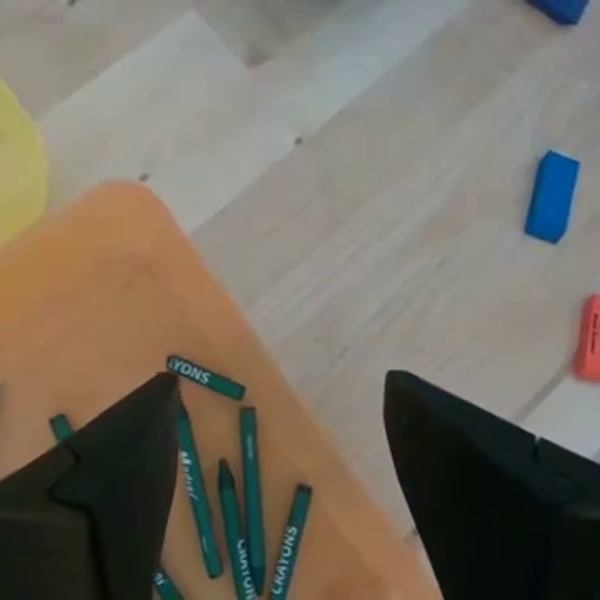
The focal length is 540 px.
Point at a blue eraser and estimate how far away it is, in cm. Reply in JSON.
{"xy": [559, 167], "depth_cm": 30.4}
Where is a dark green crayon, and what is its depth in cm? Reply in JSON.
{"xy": [210, 380], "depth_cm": 26.3}
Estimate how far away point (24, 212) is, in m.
0.263
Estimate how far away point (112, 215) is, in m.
0.270
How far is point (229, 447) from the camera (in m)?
0.264
